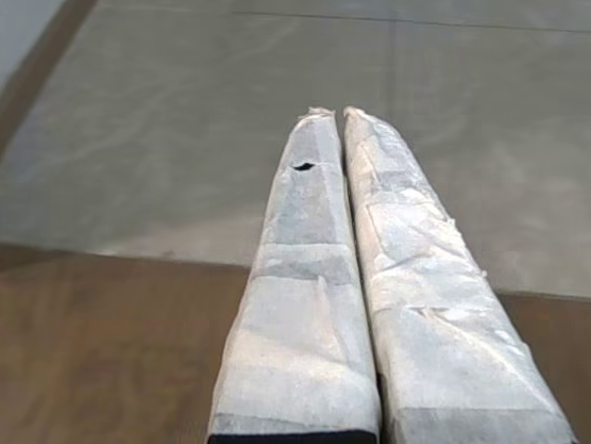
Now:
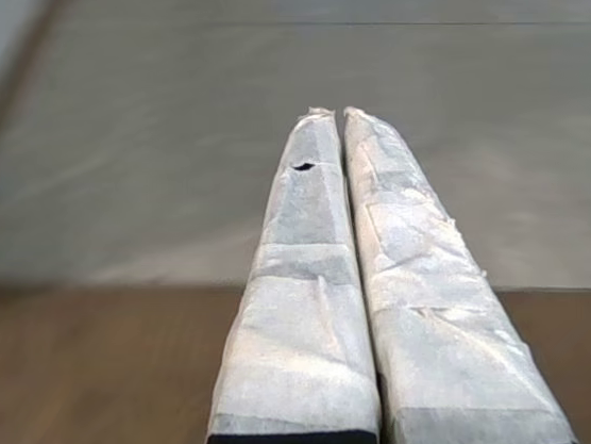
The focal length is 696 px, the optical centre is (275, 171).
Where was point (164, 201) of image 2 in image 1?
[181, 181]
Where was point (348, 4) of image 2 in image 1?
[383, 1]
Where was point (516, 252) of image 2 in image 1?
[525, 256]
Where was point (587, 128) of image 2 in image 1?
out of view
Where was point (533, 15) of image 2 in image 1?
[570, 22]
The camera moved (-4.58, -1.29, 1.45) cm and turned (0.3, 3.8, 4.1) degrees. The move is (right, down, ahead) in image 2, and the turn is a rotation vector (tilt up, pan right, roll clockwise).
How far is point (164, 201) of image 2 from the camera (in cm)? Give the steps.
Same point in image 1: (181, 181)
Lens distortion: small
Without the rotation = (181, 181) rotated by (-0.3, -3.8, -4.1) degrees = (135, 193)
Parallax in x = 135 − 164 = -29 px
Pixels from centre = 135 − 275 = -140 px
Depth = (focal length × move right − pixels from centre × move ahead) ÷ parallax = (696 × (-4.58) − (-140) × 1.45) ÷ (-29) = (-3187.68 − (-203)) ÷ (-29) = -2984.68 ÷ (-29) = 102.9 cm
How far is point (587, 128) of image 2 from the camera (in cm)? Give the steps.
Same point in image 1: out of view, so can't triangulate
Estimated depth ≈ 110.7 cm
